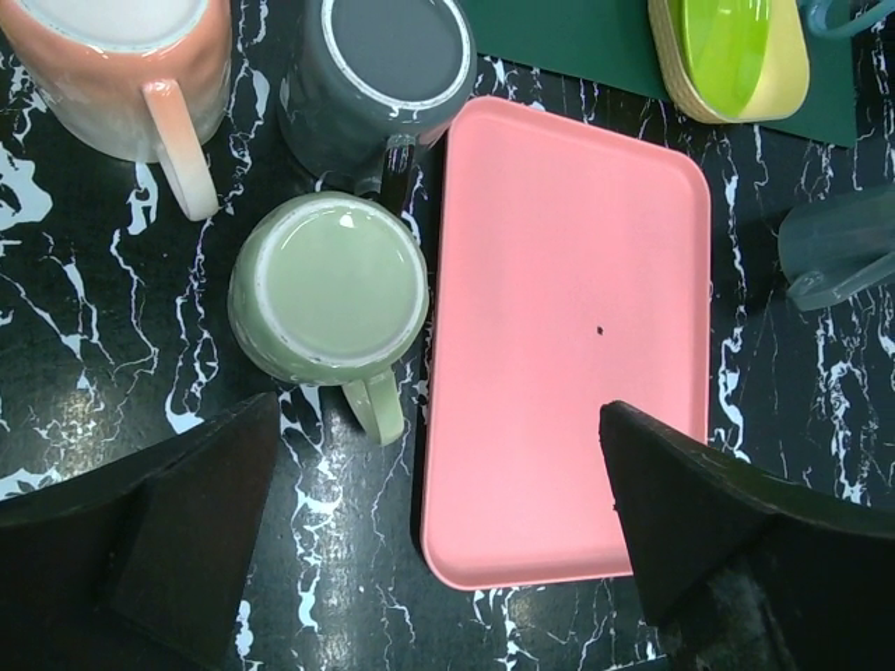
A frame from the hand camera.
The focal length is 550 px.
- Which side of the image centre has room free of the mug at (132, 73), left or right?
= right
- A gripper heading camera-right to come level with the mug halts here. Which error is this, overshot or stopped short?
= overshot
